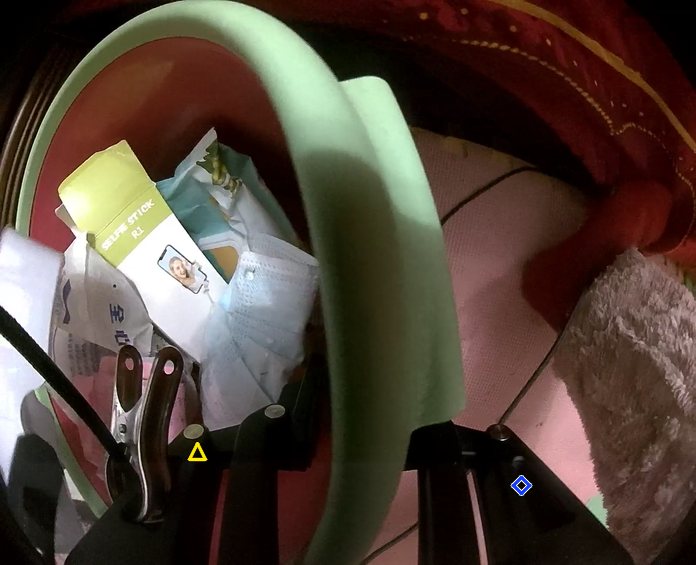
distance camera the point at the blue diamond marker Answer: It's about 5.1 cm away.
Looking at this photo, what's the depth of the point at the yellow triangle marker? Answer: Roughly 6.4 cm.
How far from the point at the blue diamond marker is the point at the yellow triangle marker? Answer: It comes to 9.8 cm.
